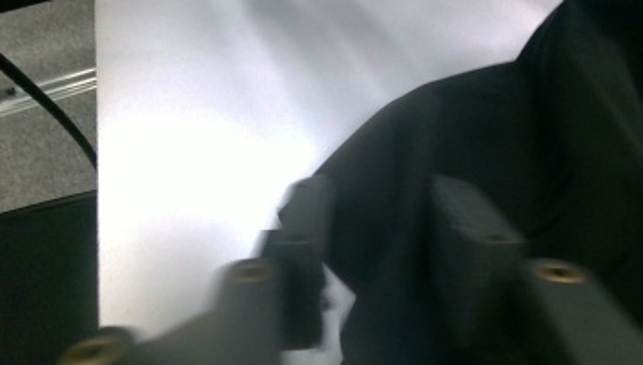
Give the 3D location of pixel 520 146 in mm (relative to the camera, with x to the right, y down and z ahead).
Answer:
(59, -11, 114)

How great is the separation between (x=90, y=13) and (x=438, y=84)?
1.53m

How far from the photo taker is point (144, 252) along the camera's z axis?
0.12 m

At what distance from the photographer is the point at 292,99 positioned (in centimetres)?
14.6

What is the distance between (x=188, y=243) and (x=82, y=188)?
1.02 meters

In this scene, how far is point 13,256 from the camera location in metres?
0.23

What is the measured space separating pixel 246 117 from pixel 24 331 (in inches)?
6.61

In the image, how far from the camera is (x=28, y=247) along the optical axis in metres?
0.23

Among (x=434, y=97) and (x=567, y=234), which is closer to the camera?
(x=567, y=234)

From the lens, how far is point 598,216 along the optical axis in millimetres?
93

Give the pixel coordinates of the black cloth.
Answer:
(596,148)

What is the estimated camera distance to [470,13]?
6.51 inches

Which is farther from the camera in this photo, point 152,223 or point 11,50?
point 11,50

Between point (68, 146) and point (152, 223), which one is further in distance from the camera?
point (68, 146)

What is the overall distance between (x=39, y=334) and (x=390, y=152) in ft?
0.67

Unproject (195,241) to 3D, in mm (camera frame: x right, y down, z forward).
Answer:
(-37, 18, 120)

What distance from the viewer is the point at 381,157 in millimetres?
108

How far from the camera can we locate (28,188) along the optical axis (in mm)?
1002
